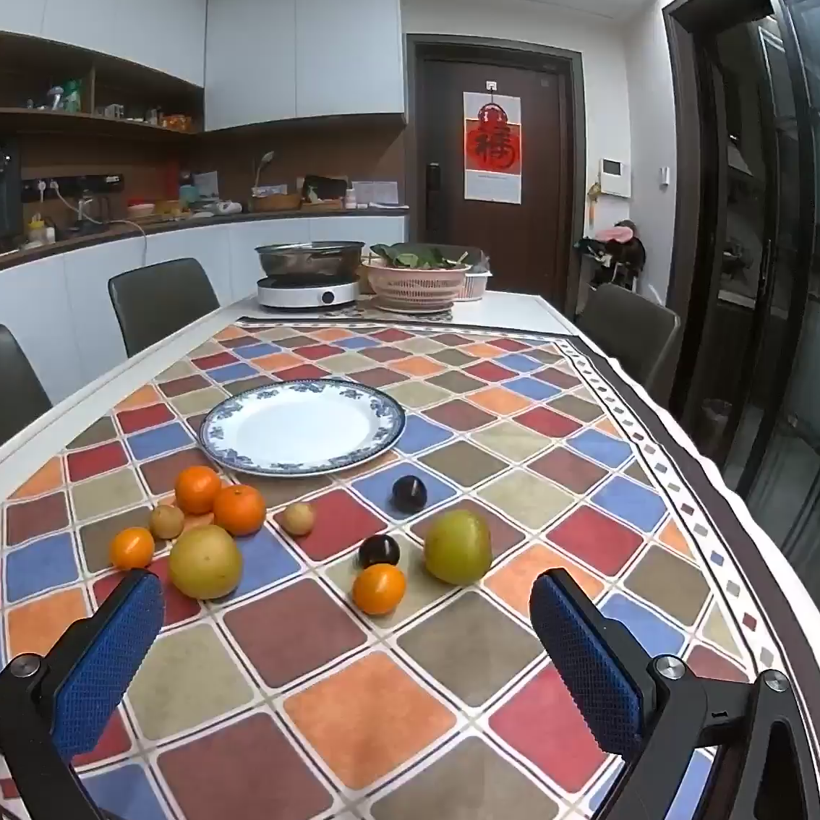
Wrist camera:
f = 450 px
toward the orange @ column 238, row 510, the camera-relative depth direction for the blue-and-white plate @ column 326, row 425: closer
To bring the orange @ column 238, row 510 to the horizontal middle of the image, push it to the right.
